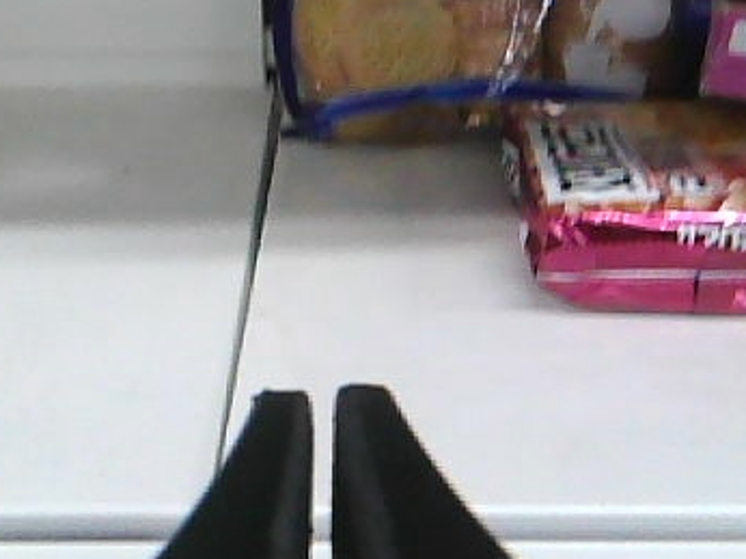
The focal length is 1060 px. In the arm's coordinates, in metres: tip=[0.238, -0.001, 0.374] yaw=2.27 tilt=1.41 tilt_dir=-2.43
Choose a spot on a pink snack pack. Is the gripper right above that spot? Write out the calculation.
Pink snack pack: at (731, 210)
Going straight down, the gripper lands at: (312, 467)
Offset right in the picture ≈ 0.125 m
Offset up in the picture ≈ 0.189 m
Picture right, in the arm's axes = (cos(yaw), sin(yaw)) = (cos(2.27), sin(2.27)) = (-0.644, 0.765)
Picture up, in the arm's axes = (-sin(yaw), cos(yaw)) = (-0.765, -0.644)
Move = offset right × picture right + offset up × picture up = 0.125 × (-0.644, 0.765) + 0.189 × (-0.765, -0.644) = (-0.225, -0.026) m
New position = tip + move = (0.238, -0.001) + (-0.225, -0.026) = (0.013, -0.027) m
Distance to move = √((-0.225)² + (-0.026)²) = 0.226 m
Lined up (within 0.02 m)? 0.226 ≥ 0.02, so no
